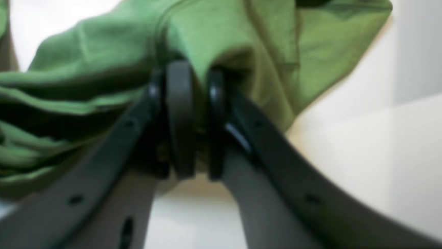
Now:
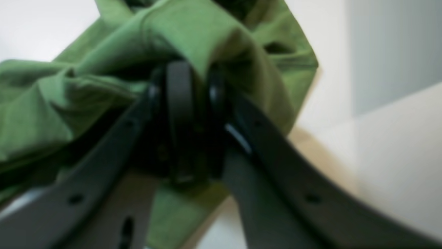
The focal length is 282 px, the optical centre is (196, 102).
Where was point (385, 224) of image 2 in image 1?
on the gripper
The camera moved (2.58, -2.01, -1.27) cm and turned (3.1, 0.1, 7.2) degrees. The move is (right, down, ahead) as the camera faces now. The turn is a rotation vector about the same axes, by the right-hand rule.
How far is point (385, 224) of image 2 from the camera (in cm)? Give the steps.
Same point in image 1: it moves with the camera, so can't triangulate
Depth by eye ≈ 5.1 cm
